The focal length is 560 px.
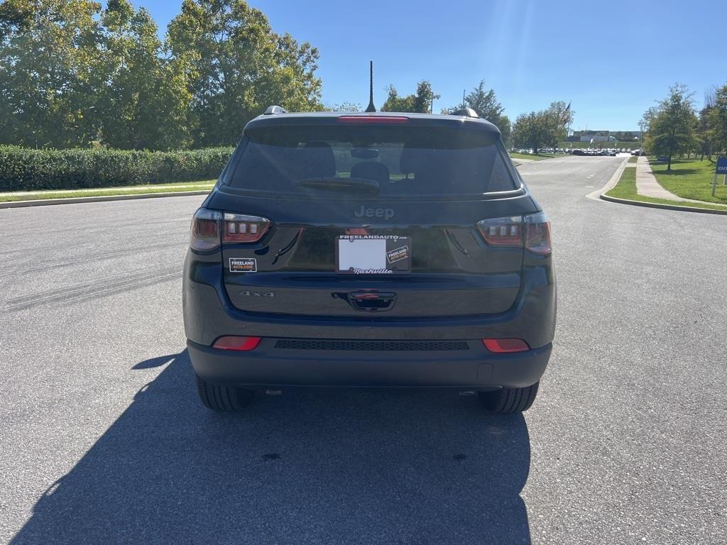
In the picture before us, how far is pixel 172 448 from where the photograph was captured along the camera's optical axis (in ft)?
10.0

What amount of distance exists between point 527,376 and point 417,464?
74cm

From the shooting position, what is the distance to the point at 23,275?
280 inches

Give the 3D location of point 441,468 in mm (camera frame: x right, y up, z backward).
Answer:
(411, -1025, -2910)

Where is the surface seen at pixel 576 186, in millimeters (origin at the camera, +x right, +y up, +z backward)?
(10798, 4344, -28203)

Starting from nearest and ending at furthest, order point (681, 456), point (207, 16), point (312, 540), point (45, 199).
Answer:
point (312, 540) → point (681, 456) → point (45, 199) → point (207, 16)

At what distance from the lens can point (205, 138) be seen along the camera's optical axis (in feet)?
129

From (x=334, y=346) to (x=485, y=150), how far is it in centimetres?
132

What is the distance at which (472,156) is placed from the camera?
295cm

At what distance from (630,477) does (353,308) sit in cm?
166

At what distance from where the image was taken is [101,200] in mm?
16969

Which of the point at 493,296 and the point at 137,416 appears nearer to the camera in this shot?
the point at 493,296

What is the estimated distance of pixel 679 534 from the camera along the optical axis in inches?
94.0

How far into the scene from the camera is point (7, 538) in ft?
7.58

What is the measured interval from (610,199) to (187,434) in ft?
64.3

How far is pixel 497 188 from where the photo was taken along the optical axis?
2848mm

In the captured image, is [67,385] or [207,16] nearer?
[67,385]

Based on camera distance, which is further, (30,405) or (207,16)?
(207,16)

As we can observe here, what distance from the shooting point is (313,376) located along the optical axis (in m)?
2.75

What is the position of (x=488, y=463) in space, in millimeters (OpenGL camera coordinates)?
(664, -1016, -2959)

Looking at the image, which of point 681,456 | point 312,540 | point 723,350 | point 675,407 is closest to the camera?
point 312,540

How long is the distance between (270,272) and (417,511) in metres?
1.31

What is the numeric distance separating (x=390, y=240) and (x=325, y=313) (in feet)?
1.57
